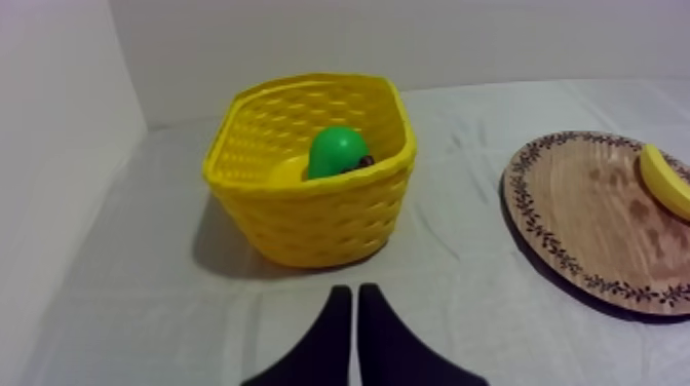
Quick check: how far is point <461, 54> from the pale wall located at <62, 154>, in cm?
65 centimetres
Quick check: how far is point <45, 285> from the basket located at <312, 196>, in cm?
35 centimetres
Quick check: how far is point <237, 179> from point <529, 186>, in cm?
32 centimetres
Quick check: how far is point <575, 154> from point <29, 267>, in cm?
70 centimetres
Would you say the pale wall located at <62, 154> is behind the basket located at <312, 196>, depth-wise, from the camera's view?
yes
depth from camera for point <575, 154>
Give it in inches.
18 inches
